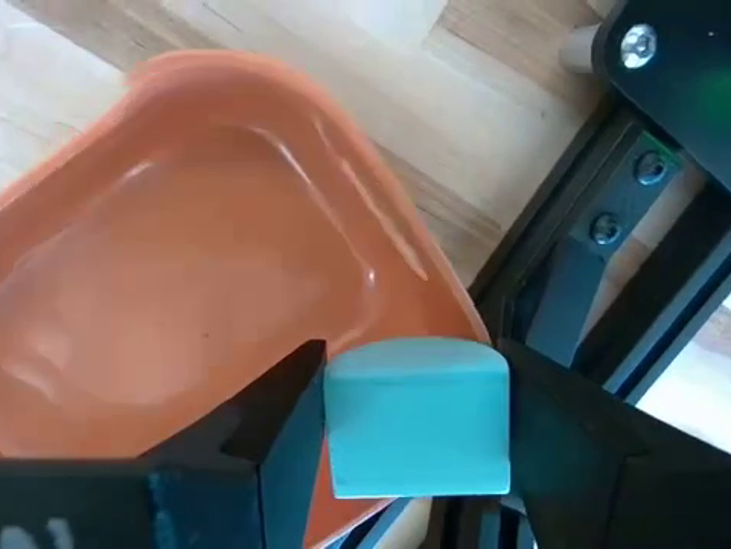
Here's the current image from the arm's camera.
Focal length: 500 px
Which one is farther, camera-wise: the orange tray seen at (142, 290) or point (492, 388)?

The orange tray seen at (142, 290).

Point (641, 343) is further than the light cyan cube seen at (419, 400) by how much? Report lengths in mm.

About 78 mm.

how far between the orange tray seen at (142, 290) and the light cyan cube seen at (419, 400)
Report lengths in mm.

About 96 mm.

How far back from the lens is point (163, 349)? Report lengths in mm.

About 155 mm.

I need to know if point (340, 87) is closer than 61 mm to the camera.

No.

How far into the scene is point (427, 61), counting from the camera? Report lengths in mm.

About 142 mm.

